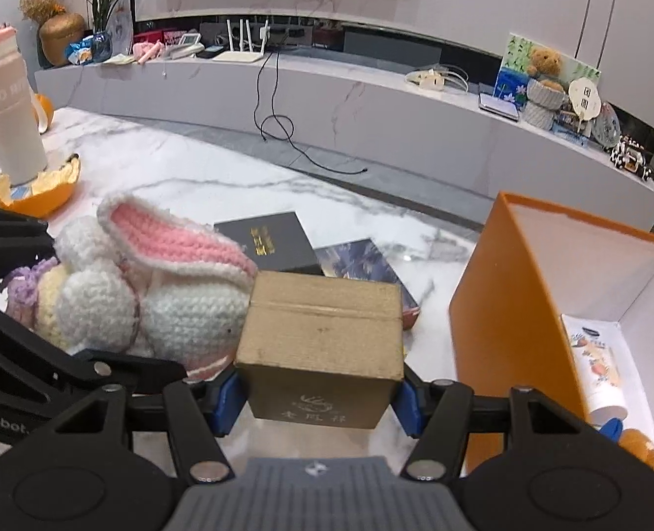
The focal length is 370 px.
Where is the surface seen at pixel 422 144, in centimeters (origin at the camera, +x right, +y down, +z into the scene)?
(33.7, -42.6, 122.4)

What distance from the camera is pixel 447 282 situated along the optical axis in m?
0.325

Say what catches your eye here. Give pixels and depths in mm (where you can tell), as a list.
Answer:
- open orange storage box (512, 320): 185 mm
- flat dark booklet (364, 261): 300 mm
- pink water bottle (13, 108)
- small plush toy (643, 452)

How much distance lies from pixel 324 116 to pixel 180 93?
2.225 ft

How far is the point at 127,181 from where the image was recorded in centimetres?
41.1

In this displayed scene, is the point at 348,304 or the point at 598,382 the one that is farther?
the point at 598,382

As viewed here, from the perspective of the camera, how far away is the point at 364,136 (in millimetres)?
1285

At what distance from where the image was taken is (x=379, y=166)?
4.343 feet

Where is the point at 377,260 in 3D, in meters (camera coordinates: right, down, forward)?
(0.041, -0.004, 0.301)

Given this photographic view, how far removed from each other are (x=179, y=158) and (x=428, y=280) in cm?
35.5

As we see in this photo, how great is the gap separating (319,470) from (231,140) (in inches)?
58.93

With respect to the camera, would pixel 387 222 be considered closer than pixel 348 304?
No

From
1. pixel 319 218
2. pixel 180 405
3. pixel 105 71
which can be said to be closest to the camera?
pixel 180 405

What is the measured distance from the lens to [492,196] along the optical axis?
1239 mm

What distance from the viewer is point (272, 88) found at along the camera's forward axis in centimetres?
127.7

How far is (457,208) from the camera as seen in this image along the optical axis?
117.2cm

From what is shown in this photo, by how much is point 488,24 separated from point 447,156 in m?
0.561

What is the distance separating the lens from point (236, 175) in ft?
1.408
